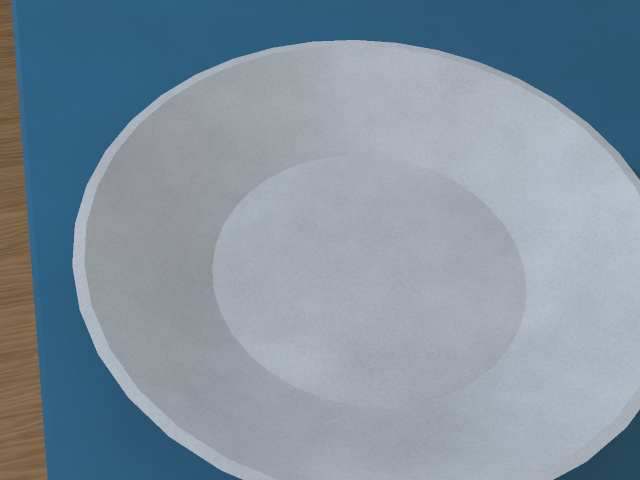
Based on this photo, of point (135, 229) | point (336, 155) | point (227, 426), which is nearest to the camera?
point (227, 426)

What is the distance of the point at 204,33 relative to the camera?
1.029ft

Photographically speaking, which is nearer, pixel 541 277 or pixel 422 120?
pixel 541 277

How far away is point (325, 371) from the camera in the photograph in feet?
0.72

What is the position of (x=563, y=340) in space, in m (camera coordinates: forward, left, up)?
(0.222, -0.065, -0.027)

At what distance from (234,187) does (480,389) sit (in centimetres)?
9.7

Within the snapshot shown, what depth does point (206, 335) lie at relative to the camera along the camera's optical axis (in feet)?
0.72

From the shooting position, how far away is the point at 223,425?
7.54 inches

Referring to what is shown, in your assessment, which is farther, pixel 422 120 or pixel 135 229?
pixel 422 120

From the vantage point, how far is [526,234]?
250 millimetres

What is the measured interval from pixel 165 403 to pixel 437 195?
11.4cm

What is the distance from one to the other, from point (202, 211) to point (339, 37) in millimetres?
107

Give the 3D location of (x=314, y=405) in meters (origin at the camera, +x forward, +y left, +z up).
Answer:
(0.210, 0.001, -0.042)

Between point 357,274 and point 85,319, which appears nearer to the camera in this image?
point 85,319

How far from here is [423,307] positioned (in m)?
0.23

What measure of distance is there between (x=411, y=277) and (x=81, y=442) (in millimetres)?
101

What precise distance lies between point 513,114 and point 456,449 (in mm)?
118

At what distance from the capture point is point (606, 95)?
0.30 metres

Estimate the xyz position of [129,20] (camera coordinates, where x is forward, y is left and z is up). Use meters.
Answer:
(0.316, 0.073, 0.084)

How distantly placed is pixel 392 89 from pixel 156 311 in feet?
0.37

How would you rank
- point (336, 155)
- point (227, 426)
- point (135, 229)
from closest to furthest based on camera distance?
point (227, 426) → point (135, 229) → point (336, 155)

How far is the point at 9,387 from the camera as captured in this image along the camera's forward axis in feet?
3.70

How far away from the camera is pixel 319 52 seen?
27.5 centimetres
